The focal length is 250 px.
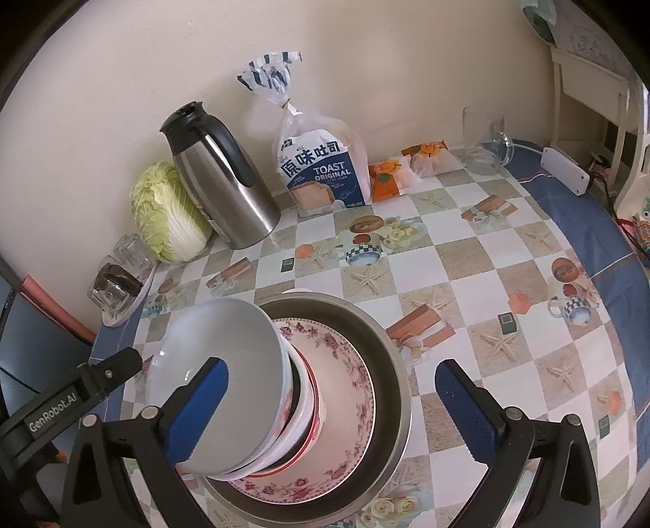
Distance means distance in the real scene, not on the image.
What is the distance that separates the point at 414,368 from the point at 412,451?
8.6cm

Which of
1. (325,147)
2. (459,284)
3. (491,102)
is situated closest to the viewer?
(459,284)

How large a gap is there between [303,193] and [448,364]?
35.0cm

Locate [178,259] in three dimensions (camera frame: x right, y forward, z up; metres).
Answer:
(-0.309, 0.442, 0.055)

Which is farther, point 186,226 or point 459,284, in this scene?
point 186,226

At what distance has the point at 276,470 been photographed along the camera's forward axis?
0.430 feet

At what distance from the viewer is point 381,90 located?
35.4 centimetres

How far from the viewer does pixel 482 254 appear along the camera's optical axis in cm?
28.0

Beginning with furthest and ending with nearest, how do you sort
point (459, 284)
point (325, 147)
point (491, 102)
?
point (491, 102) > point (325, 147) > point (459, 284)

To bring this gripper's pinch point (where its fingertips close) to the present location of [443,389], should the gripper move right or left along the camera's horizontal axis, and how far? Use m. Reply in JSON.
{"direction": "right", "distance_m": 0.049}

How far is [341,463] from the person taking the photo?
165mm

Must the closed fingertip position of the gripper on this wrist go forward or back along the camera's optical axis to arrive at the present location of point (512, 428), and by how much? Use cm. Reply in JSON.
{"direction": "back", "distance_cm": 7.6}

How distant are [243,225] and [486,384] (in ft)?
1.383

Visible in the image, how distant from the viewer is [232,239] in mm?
423

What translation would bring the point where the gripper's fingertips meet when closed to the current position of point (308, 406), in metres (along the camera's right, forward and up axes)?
(-0.014, 0.004, -0.033)

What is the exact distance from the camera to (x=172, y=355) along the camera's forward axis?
0.491 feet

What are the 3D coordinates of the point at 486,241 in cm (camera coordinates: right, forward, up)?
(21.4, 28.8, 6.1)

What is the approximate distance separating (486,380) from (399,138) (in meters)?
0.464

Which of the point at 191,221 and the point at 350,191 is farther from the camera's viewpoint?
the point at 191,221

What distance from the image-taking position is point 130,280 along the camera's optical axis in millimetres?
440

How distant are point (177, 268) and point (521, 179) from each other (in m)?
0.727

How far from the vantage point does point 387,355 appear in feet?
0.634

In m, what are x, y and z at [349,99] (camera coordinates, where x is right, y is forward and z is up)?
(0.038, 0.371, 0.350)

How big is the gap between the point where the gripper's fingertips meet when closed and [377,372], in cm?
8.0

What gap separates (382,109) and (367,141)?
0.076 metres

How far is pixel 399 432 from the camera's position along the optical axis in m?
0.154
